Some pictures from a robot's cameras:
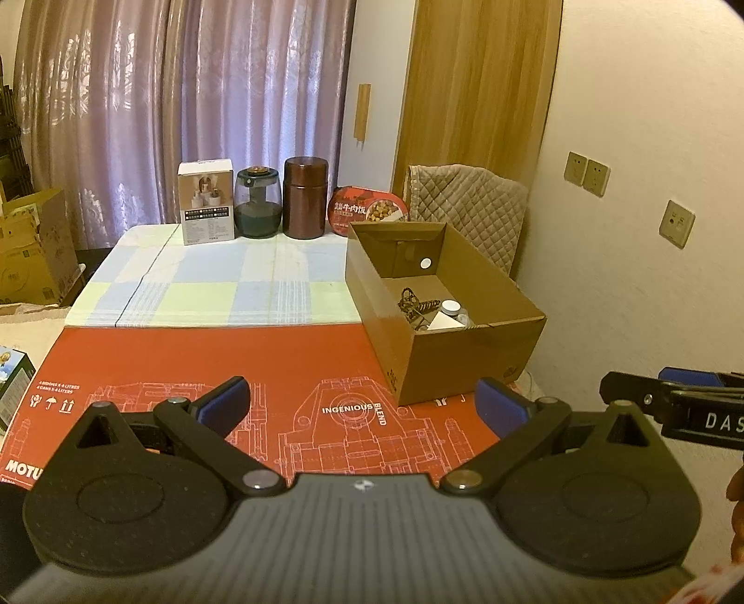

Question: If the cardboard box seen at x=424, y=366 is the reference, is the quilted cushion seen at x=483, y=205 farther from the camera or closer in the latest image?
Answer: Farther.

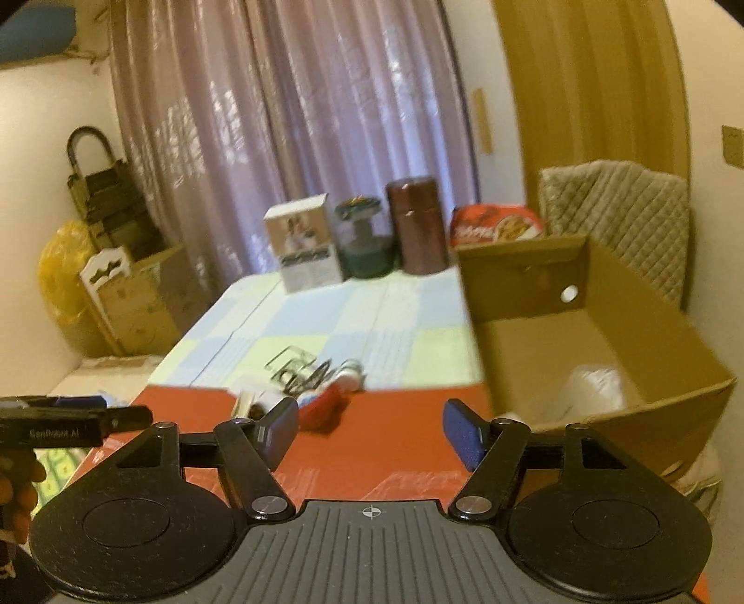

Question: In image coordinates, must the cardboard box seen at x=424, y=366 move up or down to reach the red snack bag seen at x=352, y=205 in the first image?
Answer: Up.

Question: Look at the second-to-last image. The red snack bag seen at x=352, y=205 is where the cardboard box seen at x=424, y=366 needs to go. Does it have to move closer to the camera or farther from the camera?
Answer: Farther.

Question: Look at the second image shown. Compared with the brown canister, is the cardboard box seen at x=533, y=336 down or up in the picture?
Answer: Down.

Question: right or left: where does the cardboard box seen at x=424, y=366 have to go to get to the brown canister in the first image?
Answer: Left.

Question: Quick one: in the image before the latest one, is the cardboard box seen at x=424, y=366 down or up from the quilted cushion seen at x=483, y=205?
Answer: Down.

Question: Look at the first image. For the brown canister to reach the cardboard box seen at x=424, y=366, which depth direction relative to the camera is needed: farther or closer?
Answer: Closer.

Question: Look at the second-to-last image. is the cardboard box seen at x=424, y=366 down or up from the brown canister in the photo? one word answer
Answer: Down.

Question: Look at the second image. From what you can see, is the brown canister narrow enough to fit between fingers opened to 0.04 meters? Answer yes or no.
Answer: No.

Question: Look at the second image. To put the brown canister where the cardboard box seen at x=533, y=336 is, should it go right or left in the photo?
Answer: Right.

